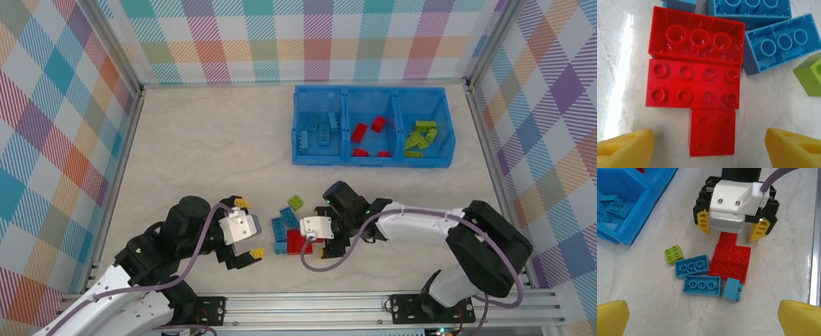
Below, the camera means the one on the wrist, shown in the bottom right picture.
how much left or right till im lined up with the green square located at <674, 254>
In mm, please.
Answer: left 55 mm
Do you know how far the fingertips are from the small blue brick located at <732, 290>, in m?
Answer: 0.147 m
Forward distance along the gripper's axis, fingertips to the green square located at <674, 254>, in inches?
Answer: 7.8 in
